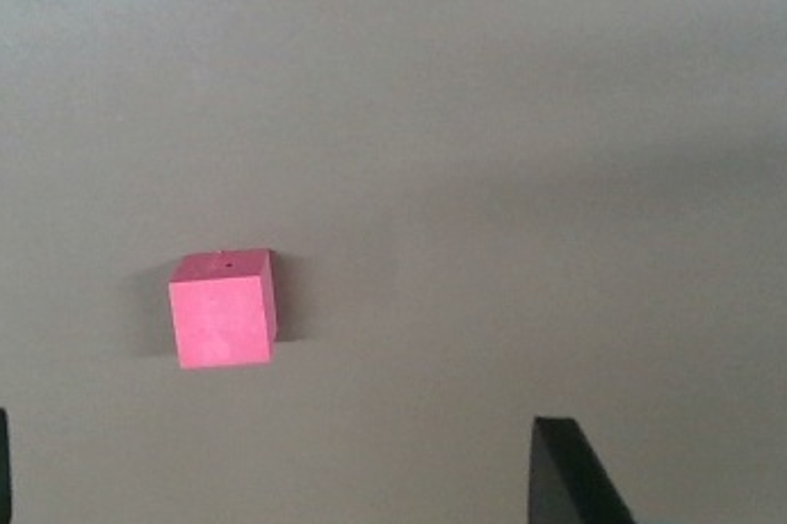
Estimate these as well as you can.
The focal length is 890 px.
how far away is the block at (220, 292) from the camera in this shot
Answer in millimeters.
564 mm.
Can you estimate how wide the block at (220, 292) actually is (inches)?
2.5 in.
